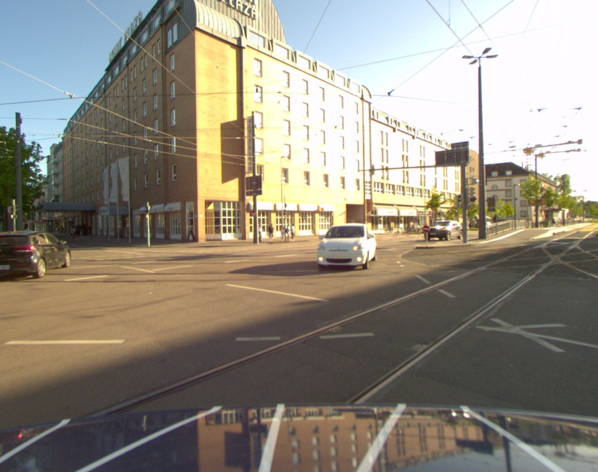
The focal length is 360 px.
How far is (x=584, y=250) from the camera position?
50.1 feet

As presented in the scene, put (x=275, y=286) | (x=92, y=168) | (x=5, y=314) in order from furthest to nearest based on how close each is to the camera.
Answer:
(x=92, y=168) → (x=275, y=286) → (x=5, y=314)

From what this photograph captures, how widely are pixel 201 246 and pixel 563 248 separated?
74.4ft

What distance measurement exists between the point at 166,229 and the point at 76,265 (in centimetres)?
2252

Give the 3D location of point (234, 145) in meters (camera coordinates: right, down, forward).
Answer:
(-6.42, -8.86, 34.48)

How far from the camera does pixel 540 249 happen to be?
15.5 meters

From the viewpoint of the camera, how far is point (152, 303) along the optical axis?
7462mm

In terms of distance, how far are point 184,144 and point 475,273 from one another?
29.8 m

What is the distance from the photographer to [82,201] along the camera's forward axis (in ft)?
223

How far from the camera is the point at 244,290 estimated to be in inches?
348

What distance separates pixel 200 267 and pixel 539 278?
10.5 meters

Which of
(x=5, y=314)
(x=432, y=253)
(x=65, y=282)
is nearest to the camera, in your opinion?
(x=5, y=314)

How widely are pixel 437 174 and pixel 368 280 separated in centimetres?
7356

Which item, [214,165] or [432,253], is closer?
[432,253]

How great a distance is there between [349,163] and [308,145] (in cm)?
879

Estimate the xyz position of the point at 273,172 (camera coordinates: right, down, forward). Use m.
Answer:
(-2.86, -6.96, 38.52)

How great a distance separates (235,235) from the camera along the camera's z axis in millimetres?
35120

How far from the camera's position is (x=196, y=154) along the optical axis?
3145 cm

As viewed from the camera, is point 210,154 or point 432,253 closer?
point 432,253

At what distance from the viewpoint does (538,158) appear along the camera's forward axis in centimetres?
4725

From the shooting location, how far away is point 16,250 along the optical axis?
32.1 feet

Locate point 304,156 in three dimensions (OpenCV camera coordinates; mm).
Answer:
(554, -9519, 42463)

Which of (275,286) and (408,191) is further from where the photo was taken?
(408,191)
